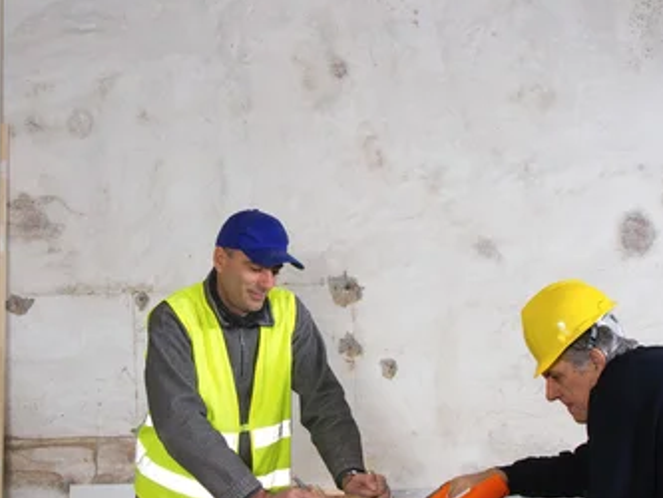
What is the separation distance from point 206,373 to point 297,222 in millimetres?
1288

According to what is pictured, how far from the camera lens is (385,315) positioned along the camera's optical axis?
4147 millimetres

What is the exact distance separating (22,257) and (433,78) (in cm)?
188

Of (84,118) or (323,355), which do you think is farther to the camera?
(84,118)

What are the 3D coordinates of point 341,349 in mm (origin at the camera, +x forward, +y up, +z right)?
(4126, -410, 40)

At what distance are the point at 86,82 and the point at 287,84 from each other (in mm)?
864

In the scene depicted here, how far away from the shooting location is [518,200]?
13.8 feet

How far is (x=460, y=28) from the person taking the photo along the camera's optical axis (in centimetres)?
429

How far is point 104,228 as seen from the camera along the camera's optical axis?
166 inches

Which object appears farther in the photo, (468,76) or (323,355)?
(468,76)

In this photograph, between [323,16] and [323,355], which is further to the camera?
[323,16]

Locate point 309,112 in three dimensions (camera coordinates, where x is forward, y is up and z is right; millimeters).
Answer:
(4251, 569, -93)

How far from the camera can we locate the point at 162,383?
2.90 metres

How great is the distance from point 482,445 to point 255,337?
4.56 feet

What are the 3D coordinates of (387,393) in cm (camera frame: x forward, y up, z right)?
(412, -59, 23)

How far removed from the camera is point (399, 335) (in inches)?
163

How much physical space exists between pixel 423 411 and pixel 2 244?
1861 mm

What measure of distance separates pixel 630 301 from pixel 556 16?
1.21 m

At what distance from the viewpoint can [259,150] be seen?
13.9ft

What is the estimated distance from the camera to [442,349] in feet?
13.6

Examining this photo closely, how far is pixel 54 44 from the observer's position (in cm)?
432
